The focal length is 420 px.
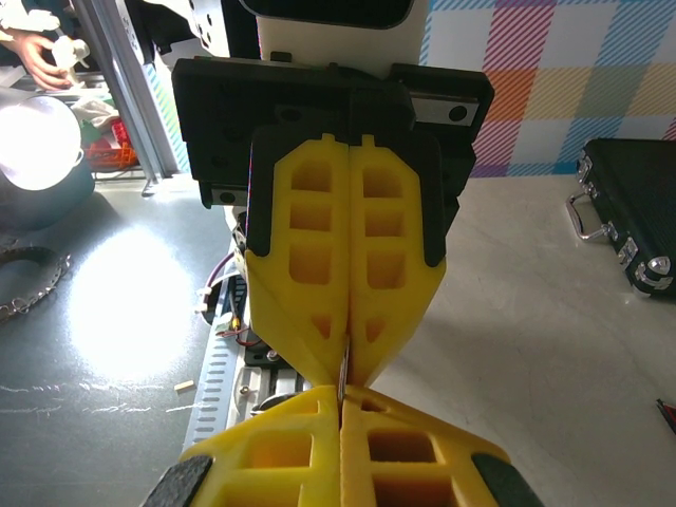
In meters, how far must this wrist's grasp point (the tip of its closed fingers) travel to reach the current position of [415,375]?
0.391

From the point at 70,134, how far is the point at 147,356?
13.80 inches

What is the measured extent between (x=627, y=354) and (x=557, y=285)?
112 millimetres

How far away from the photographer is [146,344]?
19.74 inches

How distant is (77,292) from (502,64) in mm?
707

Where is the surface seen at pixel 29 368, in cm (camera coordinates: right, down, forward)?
(-35.7, 13.3, 48.3)

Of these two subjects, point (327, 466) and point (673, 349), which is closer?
point (327, 466)

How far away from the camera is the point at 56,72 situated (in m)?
1.043

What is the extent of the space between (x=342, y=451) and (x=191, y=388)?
0.441 m

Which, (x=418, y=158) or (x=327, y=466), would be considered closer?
(x=327, y=466)

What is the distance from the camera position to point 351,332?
0.096m

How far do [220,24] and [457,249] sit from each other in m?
0.459

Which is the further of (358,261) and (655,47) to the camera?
(655,47)

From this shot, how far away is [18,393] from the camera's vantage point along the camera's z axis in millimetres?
460

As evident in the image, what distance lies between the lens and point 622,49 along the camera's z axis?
0.625m

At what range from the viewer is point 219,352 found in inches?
19.34

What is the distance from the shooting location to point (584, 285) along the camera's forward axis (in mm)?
538

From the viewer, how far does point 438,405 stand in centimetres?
43.5

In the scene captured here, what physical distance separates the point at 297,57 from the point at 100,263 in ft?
1.901

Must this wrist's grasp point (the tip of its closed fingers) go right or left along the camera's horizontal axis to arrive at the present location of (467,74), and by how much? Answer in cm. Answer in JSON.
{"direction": "right", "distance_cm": 4.4}

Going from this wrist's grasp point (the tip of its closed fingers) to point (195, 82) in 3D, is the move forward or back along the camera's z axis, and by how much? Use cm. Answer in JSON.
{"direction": "forward", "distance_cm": 2.5}

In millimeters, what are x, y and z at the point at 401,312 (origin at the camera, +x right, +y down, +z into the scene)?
(16, 14, 99)

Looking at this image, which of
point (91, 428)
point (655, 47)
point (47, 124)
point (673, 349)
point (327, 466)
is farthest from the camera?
point (655, 47)

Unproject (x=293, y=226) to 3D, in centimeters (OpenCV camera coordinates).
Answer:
(-1.0, -0.7, 10.5)

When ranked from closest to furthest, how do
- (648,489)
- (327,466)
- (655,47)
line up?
(327,466)
(648,489)
(655,47)

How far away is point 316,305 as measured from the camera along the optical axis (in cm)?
9.6

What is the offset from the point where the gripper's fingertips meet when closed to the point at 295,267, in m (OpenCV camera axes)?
(-0.011, -0.032, 0.009)
